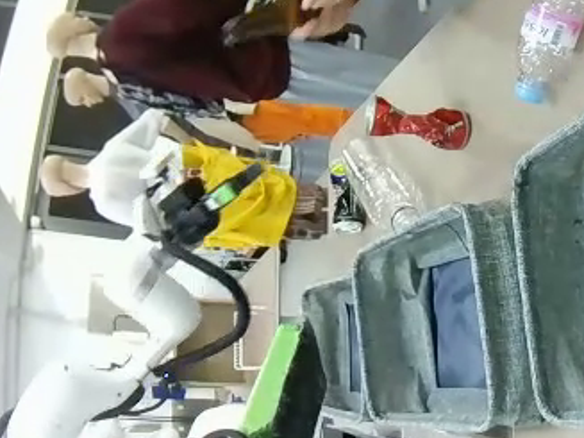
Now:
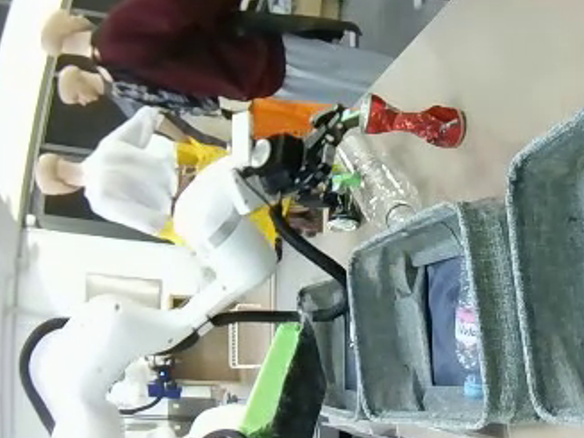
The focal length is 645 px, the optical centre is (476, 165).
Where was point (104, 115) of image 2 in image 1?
[109, 117]
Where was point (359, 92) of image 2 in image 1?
[365, 94]
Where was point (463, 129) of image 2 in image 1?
[468, 131]
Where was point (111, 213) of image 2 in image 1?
[116, 214]
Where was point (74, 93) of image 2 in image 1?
[79, 95]
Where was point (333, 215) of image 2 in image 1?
[338, 217]
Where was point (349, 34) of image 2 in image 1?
[354, 37]
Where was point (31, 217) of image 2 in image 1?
[35, 218]
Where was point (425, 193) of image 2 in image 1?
[431, 196]
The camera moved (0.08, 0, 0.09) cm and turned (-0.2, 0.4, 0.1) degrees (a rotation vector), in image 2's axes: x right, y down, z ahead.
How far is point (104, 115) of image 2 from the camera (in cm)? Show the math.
Match in image 1: (109, 117)
Lens distortion: too large to triangulate
Depth by eye ≈ 547.9 cm
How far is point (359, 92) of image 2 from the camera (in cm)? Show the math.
Match in image 1: (365, 94)
Lens distortion: small
With the camera's turn undone = (365, 94) rotated by (0.2, -0.4, -0.1) degrees = (360, 92)
Shift in x = 360 - 359 = 1 px, too small to triangulate
Depth by eye ≈ 251.1 cm
